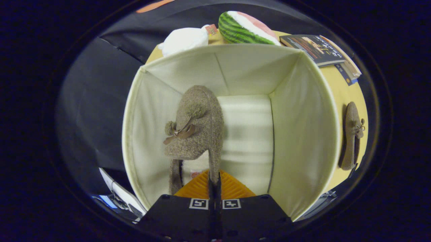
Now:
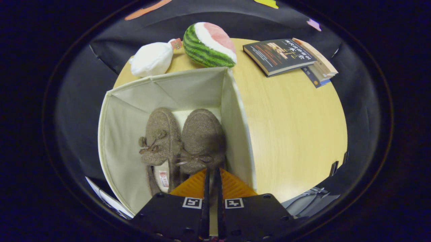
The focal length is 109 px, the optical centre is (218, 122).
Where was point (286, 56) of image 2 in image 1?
[322, 51]
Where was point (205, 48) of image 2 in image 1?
[250, 33]
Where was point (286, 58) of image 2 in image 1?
[323, 54]
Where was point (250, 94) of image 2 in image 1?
hidden
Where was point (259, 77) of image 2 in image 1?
hidden
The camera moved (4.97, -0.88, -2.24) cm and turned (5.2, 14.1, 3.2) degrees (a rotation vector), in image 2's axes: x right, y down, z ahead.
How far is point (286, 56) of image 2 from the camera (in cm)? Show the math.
Same point in image 1: (322, 51)
Lens distortion: too large to triangulate
Depth by eye ~ 24.8 cm
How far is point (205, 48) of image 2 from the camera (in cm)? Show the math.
Same point in image 1: (250, 33)
Lens distortion: too large to triangulate
Depth by eye ~ 19.9 cm
